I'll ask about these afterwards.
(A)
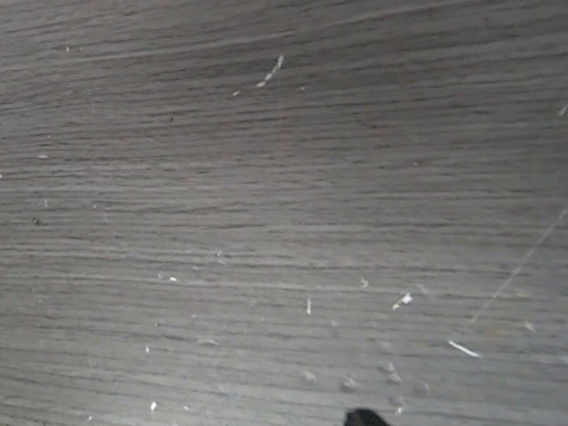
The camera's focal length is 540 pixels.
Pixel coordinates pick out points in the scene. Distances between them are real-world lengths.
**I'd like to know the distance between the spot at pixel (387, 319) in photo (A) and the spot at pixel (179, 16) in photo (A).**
4.3 inches.

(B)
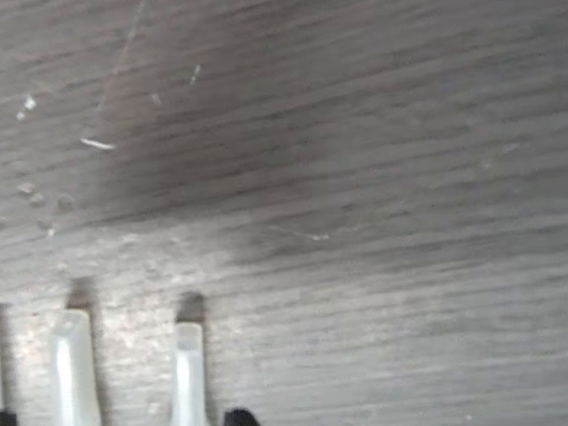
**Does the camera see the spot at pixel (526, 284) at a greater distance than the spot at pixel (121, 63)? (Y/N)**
Y.

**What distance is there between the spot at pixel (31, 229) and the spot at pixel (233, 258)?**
1.9 inches.

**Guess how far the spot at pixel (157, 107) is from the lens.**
4.5 inches.

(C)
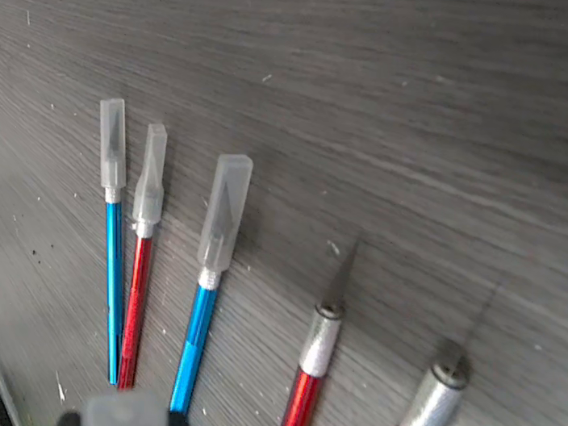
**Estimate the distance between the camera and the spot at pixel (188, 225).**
8.9 inches.

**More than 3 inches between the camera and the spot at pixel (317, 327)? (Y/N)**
Y.

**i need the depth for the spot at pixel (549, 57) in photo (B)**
4.6 inches.

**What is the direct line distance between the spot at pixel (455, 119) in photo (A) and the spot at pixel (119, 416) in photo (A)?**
5.6 inches.

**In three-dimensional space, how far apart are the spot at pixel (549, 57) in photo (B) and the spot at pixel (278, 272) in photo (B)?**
2.6 inches.

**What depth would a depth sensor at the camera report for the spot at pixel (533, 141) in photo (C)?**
5.1 inches.

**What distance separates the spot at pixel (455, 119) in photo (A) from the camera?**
6.6 inches.

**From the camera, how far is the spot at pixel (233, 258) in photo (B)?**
5.0 inches.

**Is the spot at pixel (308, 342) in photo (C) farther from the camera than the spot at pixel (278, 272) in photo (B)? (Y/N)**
Y.

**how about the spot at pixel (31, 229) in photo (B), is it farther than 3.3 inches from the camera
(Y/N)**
Y.

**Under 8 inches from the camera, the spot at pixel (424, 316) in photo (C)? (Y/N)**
Y.

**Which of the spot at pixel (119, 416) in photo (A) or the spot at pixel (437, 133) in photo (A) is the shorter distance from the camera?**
The spot at pixel (437, 133) in photo (A).

